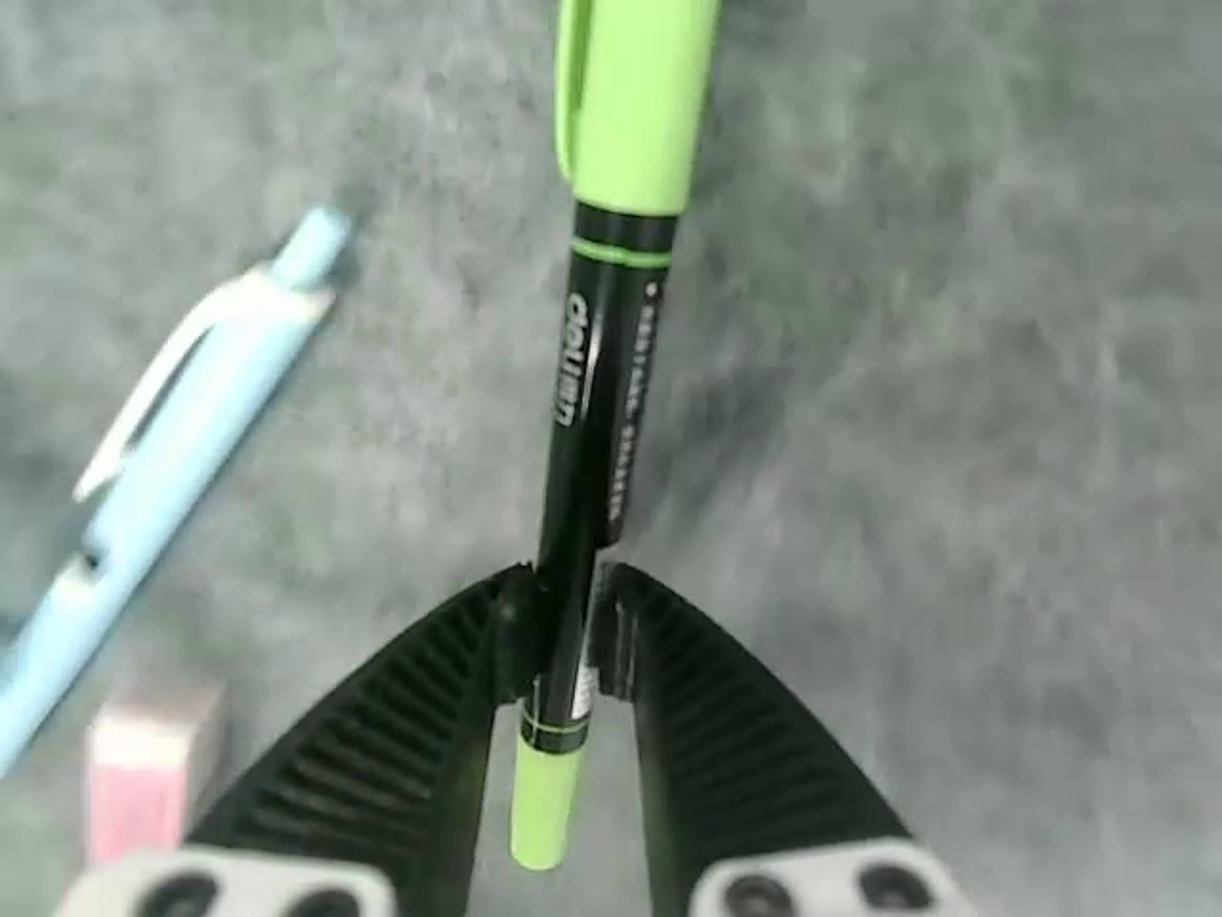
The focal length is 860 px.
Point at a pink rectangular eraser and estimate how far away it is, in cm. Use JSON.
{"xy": [140, 774], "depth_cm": 14.4}
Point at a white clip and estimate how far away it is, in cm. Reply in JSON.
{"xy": [168, 362], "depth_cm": 11.6}
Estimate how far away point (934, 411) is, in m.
0.119
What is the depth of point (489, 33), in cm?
9.9
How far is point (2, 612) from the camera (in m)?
0.149
